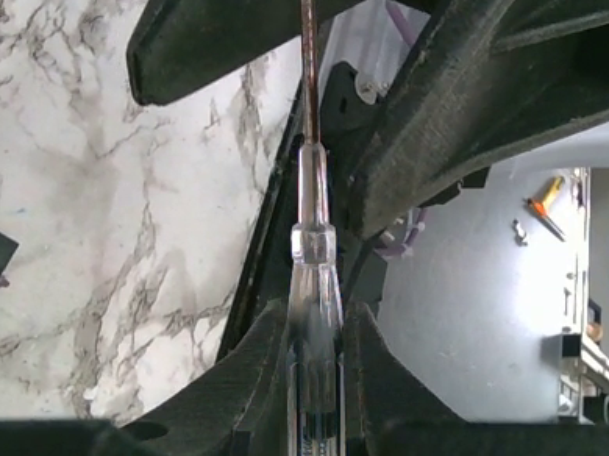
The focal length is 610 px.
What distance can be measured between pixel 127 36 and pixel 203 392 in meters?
0.348

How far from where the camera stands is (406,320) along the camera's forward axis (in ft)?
1.813

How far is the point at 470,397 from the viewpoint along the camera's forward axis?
61.1 centimetres

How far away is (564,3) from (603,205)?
8.481 ft

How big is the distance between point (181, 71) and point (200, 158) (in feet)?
0.982

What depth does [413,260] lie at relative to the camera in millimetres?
577

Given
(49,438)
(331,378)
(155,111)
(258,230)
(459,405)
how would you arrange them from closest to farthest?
(49,438) → (331,378) → (155,111) → (258,230) → (459,405)

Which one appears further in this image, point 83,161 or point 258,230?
point 258,230

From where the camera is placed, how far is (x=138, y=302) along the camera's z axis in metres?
0.368

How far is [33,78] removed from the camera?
1.133 feet

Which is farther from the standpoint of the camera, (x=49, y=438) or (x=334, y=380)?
(x=334, y=380)

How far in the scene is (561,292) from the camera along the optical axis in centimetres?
82.3

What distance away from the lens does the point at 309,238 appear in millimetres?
121

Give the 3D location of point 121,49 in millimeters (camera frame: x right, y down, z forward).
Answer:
(-113, -110, 388)

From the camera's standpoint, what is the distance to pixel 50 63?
13.95 inches

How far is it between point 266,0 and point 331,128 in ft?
1.248

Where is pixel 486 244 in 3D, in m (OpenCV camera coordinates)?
(0.209, 0.019, 0.688)

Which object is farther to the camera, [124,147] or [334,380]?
[124,147]

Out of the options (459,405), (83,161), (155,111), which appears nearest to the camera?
(83,161)

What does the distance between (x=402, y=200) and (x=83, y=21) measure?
1.093 feet

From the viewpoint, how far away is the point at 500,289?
697 mm

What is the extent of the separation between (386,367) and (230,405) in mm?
28

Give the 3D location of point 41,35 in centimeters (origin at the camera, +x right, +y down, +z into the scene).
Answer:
(-14.6, -10.7, 35.3)
